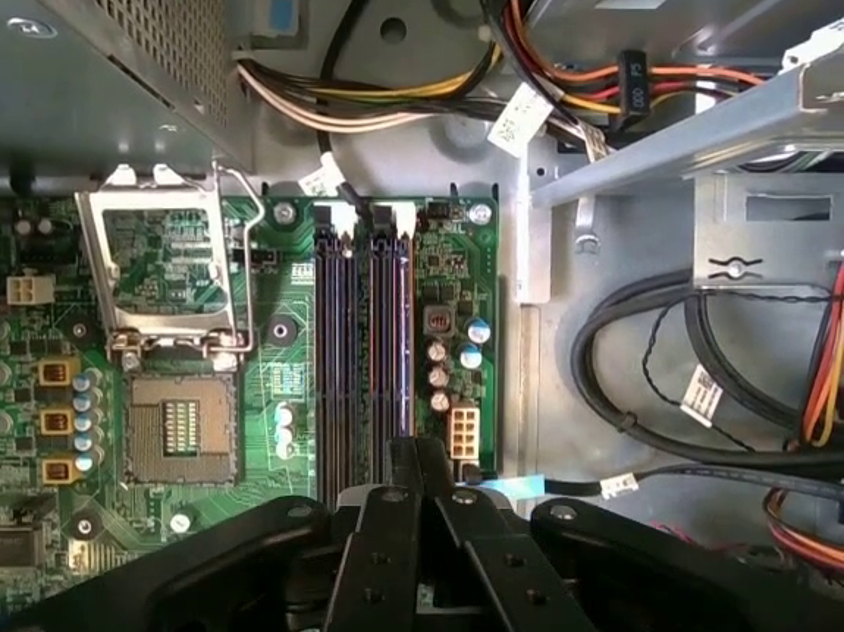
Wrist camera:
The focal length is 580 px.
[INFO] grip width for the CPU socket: 0.04 m.
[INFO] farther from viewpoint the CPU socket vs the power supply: The CPU socket.
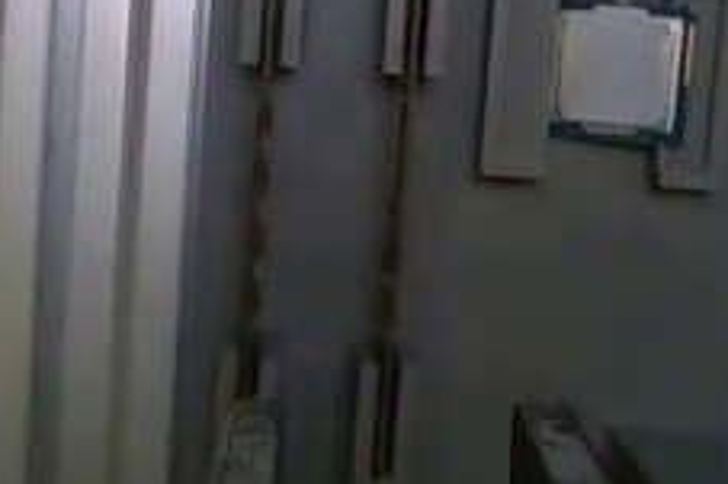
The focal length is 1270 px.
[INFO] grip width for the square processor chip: 0.03 m.
